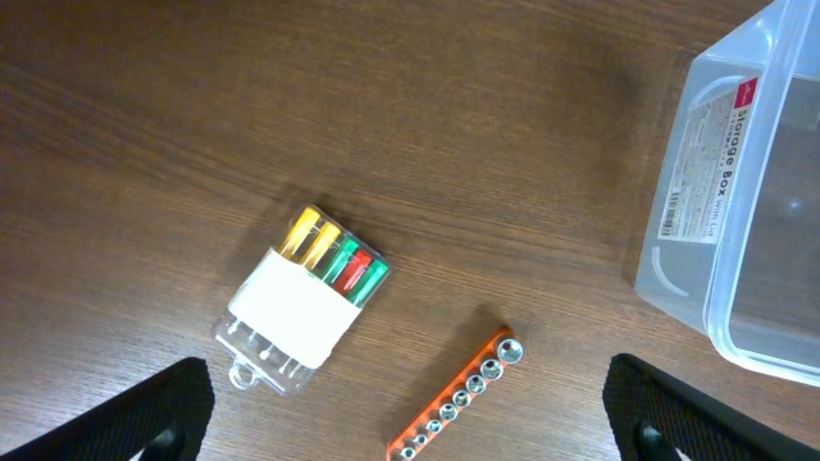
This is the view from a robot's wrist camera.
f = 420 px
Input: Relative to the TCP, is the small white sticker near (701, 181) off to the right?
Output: yep
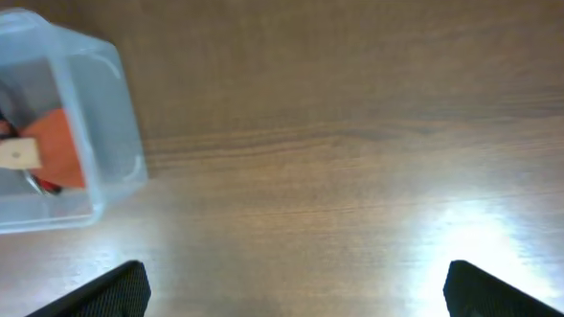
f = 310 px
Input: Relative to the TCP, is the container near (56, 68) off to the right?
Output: nope
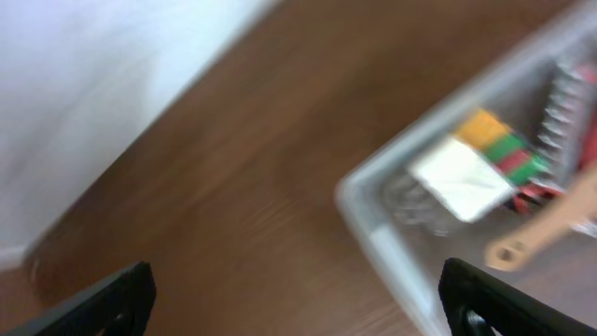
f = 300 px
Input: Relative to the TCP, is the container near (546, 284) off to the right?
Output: yep
